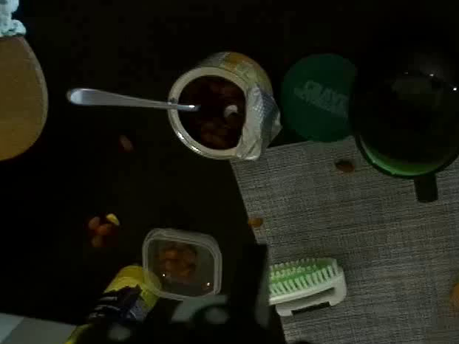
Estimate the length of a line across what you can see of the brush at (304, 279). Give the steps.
Actual span ≈ 5.9 cm
Edge pixels: (301, 259), (310, 308)
Apparent span = √((310 − 301)² + (308 − 259)²) = 50 px
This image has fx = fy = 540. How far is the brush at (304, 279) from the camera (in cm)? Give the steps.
Depth = focal length × actual span / apparent span = 540 × 5.9 / 50 = 63.7 cm
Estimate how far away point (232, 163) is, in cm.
57.2
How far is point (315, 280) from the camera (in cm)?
58.9
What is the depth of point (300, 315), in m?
0.66
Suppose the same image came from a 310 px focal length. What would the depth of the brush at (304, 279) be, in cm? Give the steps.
Depth = focal length × actual span / apparent span = 310 × 5.9 / 50 = 36.6 cm
